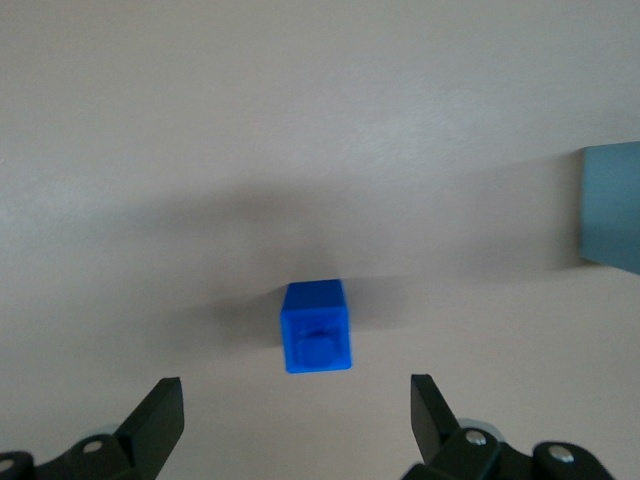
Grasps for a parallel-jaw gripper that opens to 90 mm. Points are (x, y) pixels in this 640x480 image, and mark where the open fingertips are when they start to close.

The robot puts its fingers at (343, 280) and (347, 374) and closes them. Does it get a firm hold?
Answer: Yes

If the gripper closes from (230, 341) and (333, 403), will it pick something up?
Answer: No

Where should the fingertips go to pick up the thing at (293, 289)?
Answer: [[269, 334], [363, 326]]

